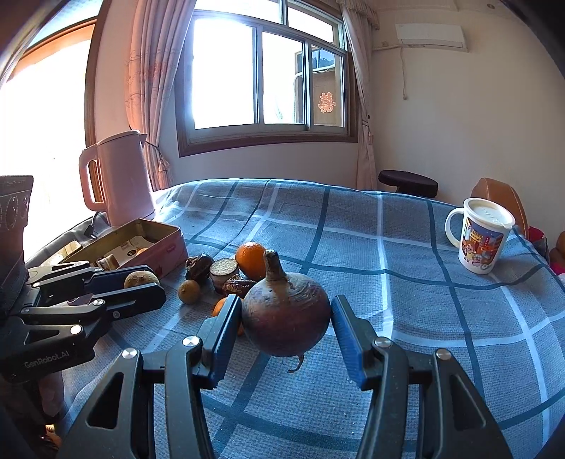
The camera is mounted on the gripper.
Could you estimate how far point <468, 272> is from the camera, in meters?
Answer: Approximately 0.248 m.
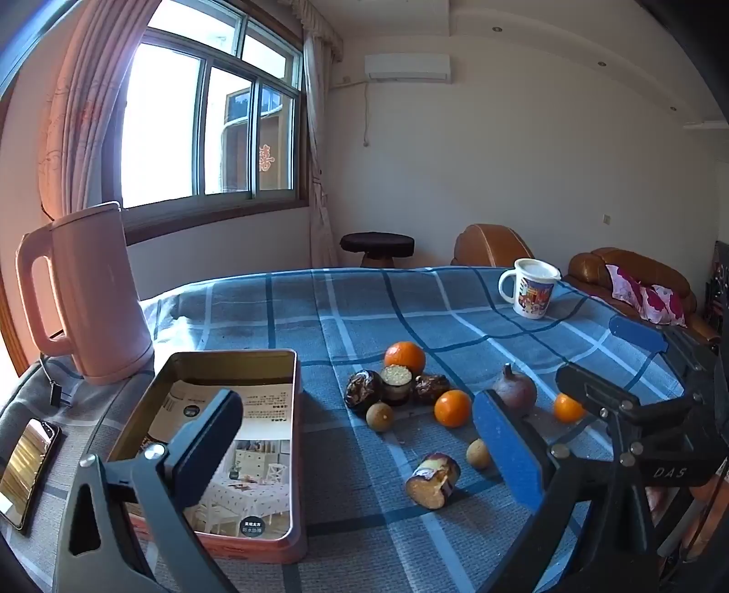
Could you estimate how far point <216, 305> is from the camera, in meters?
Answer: Approximately 0.412 m.
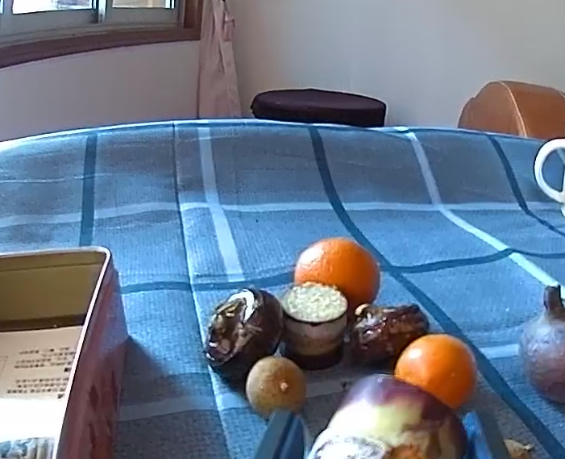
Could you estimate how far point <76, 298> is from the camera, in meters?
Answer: Approximately 0.247 m.
